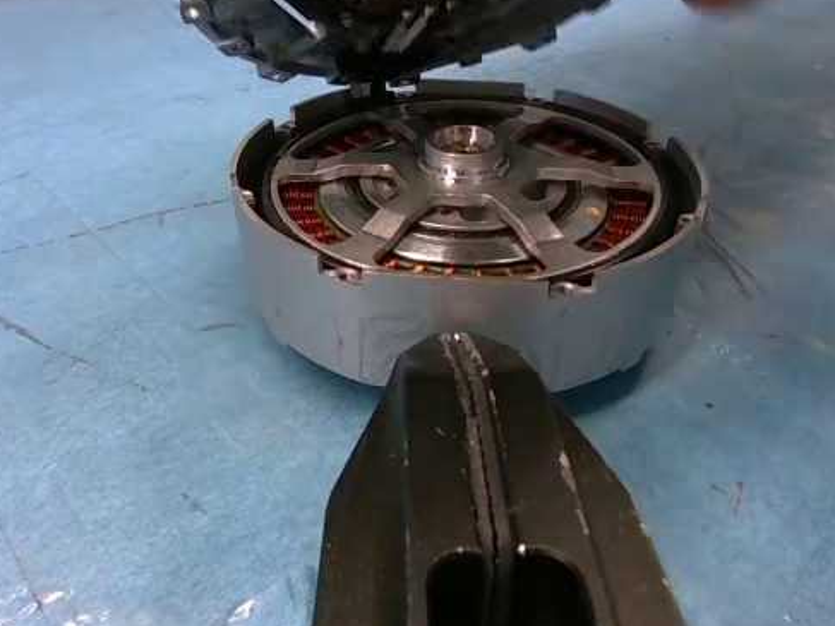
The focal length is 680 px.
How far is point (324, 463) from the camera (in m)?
0.117
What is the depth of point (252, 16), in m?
0.121
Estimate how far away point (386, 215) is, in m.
0.121
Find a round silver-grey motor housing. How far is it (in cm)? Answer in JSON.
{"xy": [405, 216], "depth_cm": 12.0}
